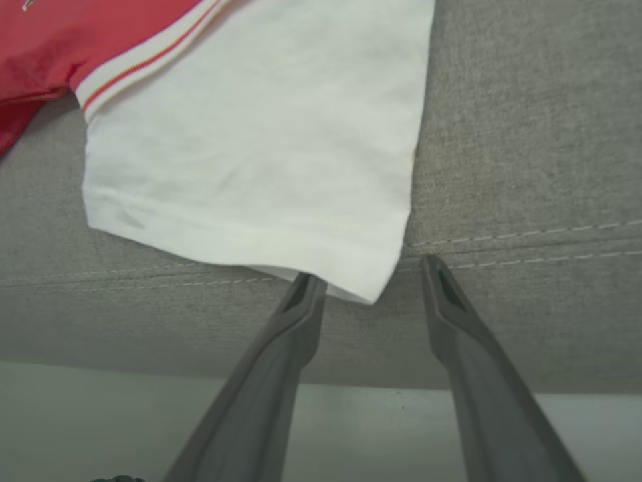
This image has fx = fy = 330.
> Need depth of pixel (486, 135) from the camera.
~0.087m
> Need depth of pixel (595, 354) from the camera.
~0.095m
> Need depth of pixel (74, 216) from the camera.
~0.166m
> Need depth of pixel (175, 22) from the camera.
~0.135m
